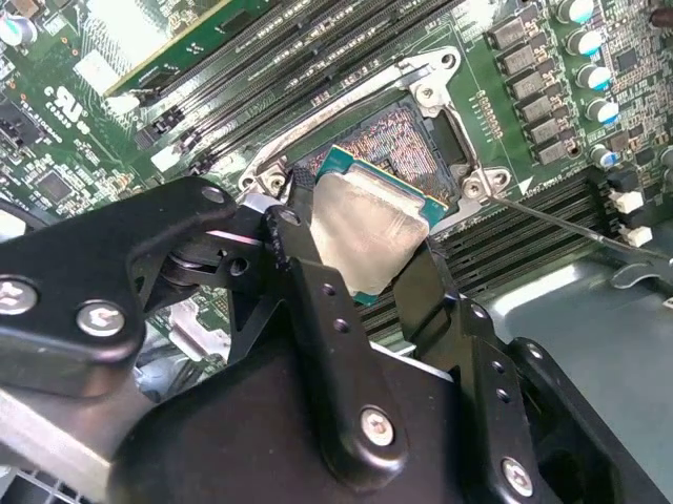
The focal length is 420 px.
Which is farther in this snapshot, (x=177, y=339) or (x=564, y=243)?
(x=564, y=243)

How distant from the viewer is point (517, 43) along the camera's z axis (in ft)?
0.51

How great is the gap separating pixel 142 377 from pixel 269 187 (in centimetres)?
17.5

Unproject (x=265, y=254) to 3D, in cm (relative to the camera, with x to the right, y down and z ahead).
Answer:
(-1.7, 0.1, 10.5)

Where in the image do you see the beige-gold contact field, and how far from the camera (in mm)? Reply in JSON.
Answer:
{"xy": [394, 138], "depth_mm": 170}

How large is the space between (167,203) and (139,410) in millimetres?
47

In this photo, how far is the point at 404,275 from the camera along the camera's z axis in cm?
15.1

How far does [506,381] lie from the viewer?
0.09 m

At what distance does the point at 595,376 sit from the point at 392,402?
139mm

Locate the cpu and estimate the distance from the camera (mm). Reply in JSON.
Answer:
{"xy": [370, 225], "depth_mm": 142}

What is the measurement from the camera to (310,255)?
10.1 centimetres

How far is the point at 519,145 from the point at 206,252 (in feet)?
0.46

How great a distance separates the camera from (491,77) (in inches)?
6.34

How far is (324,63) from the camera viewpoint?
0.512 feet

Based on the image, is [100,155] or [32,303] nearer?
[32,303]

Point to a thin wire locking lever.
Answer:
[571,227]

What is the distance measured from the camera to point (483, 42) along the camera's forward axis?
0.15m

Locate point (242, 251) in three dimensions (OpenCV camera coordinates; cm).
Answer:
(-2.3, 0.0, 10.5)

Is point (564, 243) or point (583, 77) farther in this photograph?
point (564, 243)

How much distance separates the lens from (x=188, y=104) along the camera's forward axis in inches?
6.39
